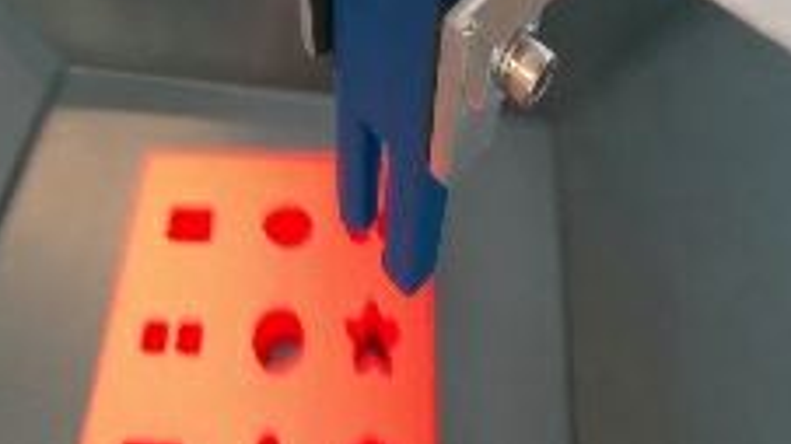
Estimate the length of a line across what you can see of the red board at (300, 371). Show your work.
True size ≈ 23.0 cm
Edge pixels: (99, 360), (435, 379)
Size in pixels = √((435 - 99)² + (379 - 360)²) = 337 px
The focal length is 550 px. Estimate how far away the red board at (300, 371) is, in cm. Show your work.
Depth = focal length · true size / size in pixels = 550 · 23.0 / 337 = 37.5 cm
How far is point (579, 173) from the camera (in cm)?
47.8
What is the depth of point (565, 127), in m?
0.507
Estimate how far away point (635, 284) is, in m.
0.399
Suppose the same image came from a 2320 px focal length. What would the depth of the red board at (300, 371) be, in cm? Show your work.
Depth = focal length · true size / size in pixels = 2320 · 23.0 / 337 = 158.3 cm
